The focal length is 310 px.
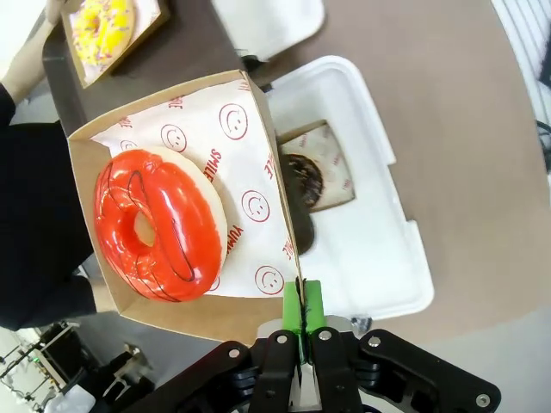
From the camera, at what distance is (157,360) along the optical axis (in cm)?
287.9

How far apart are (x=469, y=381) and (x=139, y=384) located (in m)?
4.245

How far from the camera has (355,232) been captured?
51.4 centimetres

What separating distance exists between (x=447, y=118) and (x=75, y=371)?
444.3 cm

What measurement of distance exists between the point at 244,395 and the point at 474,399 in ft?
0.240

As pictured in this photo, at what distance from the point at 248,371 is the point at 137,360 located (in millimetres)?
3760

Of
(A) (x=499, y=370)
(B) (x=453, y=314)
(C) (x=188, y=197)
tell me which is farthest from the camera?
(A) (x=499, y=370)

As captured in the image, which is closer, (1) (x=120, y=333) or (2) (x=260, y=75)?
(2) (x=260, y=75)

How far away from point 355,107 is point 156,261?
37.2 cm

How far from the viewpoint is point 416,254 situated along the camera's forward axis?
47.6cm

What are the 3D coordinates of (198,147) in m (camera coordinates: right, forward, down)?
(-0.045, 0.177, -0.037)

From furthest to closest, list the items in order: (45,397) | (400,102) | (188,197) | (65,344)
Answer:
(65,344)
(45,397)
(400,102)
(188,197)

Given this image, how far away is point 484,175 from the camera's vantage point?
0.408m

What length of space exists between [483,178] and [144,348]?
3330 mm

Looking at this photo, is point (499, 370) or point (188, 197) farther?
point (499, 370)

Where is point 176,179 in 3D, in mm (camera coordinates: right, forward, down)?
(-50, 151, -16)

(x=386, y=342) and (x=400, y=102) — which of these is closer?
(x=386, y=342)

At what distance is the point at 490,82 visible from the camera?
0.351 m

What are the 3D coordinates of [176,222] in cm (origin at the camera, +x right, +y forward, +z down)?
(-4.9, 15.1, 0.6)

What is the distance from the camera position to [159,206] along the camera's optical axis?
0.497 ft

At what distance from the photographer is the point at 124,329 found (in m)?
2.868

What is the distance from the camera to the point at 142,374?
10.594ft

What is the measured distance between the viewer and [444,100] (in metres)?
0.390
